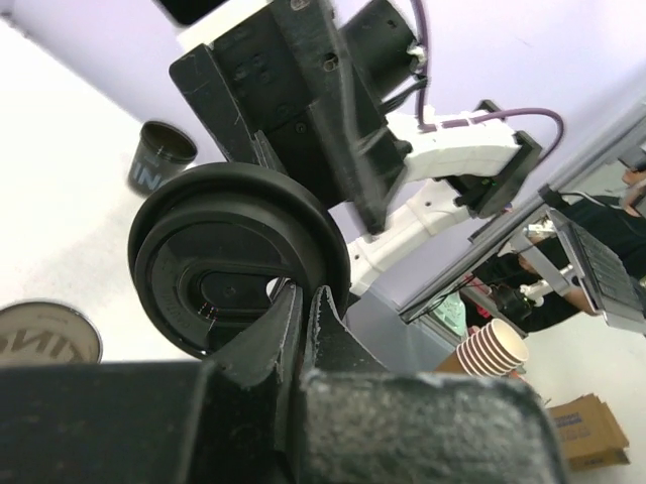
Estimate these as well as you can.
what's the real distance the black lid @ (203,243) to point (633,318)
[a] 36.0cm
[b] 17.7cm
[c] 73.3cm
[c]
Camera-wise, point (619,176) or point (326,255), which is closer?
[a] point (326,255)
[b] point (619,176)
[a]
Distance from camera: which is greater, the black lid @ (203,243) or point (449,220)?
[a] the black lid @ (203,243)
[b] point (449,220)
[b]
